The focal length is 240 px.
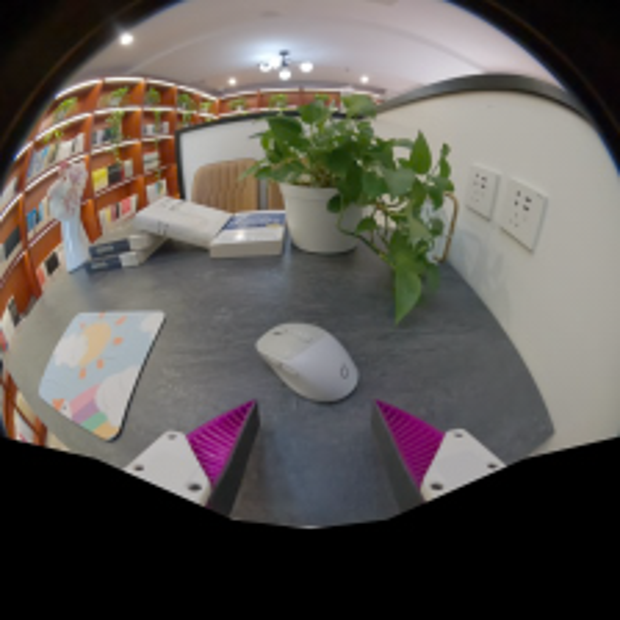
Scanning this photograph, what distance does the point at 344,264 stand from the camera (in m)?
0.417

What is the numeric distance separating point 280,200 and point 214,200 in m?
0.511

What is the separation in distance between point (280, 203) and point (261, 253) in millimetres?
652

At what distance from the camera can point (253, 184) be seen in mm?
1157

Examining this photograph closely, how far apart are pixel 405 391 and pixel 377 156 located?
0.287m

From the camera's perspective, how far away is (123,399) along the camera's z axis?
7.42 inches

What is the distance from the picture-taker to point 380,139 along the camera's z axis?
27.5 cm

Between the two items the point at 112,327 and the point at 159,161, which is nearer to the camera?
the point at 112,327

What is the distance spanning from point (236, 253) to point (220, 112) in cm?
484.8

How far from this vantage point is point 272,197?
3.163 feet

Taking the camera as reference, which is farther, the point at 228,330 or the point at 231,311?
the point at 231,311

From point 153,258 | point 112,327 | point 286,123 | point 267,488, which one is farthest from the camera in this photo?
point 153,258

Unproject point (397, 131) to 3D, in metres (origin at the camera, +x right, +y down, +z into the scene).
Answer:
(0.303, -0.623, 0.633)

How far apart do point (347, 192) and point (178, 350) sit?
30.6 cm

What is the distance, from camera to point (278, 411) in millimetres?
204

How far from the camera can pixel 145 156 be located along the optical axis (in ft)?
5.899

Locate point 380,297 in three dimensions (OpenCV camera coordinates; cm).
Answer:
(10.1, -1.7, 34.1)

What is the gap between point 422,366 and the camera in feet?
0.792

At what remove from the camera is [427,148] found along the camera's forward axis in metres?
0.242

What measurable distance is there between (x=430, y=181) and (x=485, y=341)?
0.234 metres

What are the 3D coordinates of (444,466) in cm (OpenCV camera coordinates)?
(5.2, 6.2, 6.8)

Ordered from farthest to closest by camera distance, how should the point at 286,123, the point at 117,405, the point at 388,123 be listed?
the point at 388,123, the point at 286,123, the point at 117,405
